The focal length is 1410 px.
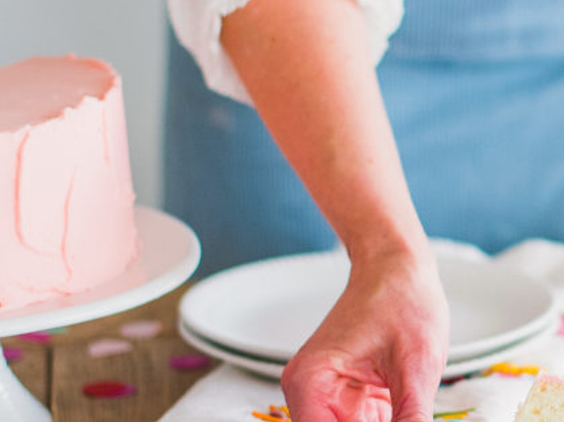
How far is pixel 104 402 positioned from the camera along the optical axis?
1.05 metres

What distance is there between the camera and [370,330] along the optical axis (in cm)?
81

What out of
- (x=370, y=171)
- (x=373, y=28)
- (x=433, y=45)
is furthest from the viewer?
(x=433, y=45)

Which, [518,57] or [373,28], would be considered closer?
[373,28]

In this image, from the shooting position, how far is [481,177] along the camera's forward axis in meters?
1.44

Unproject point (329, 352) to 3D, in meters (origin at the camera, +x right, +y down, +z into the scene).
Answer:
(0.03, 0.08, 0.81)

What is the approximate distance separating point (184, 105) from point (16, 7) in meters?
0.51

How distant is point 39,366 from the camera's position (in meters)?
1.12

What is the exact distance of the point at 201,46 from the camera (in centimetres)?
105

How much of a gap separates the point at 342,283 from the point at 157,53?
2.70ft

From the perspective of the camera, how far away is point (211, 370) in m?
1.10

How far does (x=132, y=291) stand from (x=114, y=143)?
0.12 metres

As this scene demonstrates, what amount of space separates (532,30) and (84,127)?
1.98 feet

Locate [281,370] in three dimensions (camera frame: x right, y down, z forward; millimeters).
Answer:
(0, 111, 991)

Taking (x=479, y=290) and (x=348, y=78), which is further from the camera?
(x=479, y=290)

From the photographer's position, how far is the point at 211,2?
3.33ft

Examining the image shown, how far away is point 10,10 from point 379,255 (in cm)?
113

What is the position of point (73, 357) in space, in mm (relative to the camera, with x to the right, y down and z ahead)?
(-164, 116, 1136)

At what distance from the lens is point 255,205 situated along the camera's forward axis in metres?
1.42

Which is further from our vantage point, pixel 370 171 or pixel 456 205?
pixel 456 205

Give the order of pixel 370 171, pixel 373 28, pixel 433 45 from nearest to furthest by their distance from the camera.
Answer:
1. pixel 370 171
2. pixel 373 28
3. pixel 433 45

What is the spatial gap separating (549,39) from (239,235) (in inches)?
14.6

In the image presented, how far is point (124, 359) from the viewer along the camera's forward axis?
1129 millimetres
